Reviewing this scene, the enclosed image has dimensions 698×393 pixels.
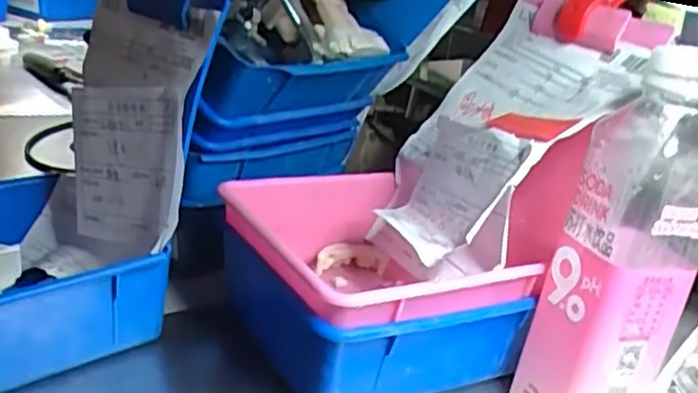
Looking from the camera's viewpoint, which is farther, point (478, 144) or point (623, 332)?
point (478, 144)

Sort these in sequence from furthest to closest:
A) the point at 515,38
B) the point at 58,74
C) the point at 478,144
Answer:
the point at 58,74
the point at 515,38
the point at 478,144

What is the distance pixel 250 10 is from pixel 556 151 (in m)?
0.23

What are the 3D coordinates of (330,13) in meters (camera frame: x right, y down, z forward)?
(-0.014, -0.139, 0.534)

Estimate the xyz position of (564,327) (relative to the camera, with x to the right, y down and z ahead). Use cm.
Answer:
(11.8, 7.2, 38.3)

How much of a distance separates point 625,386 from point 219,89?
28.4 centimetres

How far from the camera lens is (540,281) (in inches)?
15.83

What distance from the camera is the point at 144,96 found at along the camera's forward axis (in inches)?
15.66

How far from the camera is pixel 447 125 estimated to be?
46.4 cm

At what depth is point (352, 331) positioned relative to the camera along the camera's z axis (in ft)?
1.12

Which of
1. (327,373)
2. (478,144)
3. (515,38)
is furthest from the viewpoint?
(515,38)

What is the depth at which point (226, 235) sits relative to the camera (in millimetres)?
455

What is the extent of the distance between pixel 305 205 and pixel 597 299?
0.20 metres

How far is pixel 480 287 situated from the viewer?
0.38 metres

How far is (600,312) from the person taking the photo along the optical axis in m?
0.35

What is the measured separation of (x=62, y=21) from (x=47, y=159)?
69.4 centimetres

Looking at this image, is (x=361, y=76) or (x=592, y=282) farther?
(x=361, y=76)

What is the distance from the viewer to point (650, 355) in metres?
0.37

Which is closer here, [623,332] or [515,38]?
[623,332]

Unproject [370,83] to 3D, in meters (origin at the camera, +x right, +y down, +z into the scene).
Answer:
(0.017, -0.091, 0.561)

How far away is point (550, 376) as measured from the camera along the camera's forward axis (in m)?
0.39

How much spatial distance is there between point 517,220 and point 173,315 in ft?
0.76

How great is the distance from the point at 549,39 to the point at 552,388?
228mm
